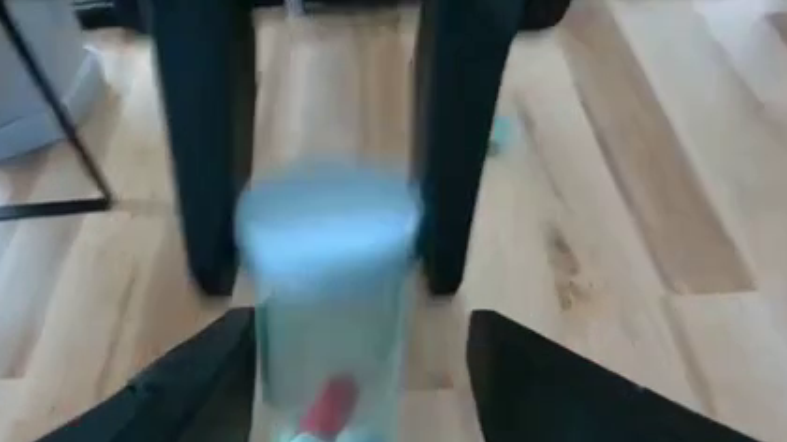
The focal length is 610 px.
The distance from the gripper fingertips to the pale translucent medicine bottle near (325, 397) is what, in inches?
About 0.6 inches.

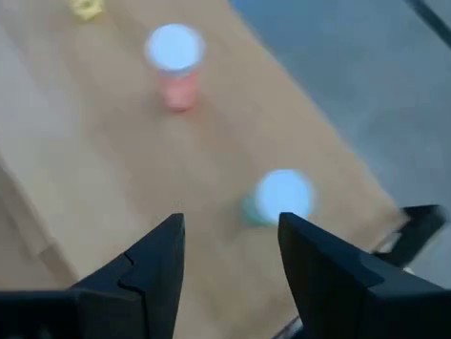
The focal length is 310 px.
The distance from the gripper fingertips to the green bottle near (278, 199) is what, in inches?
About 1.7 inches.

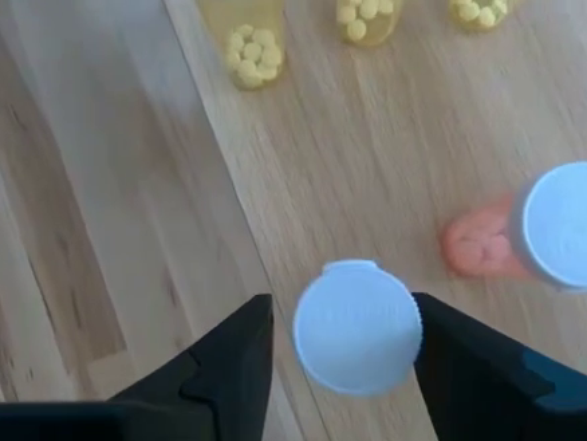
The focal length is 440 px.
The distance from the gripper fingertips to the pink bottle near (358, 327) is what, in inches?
About 0.9 inches.

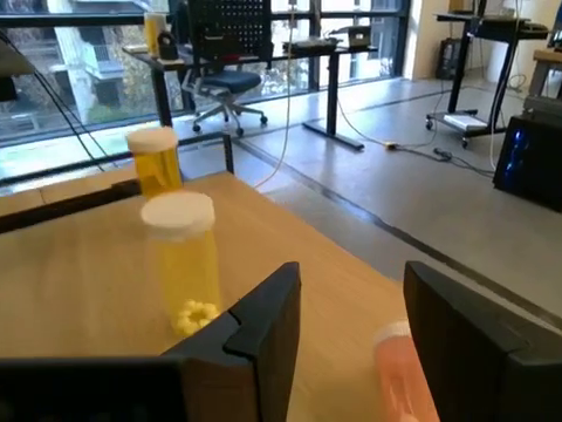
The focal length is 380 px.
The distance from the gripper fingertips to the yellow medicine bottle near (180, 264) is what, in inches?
About 3.0 inches.

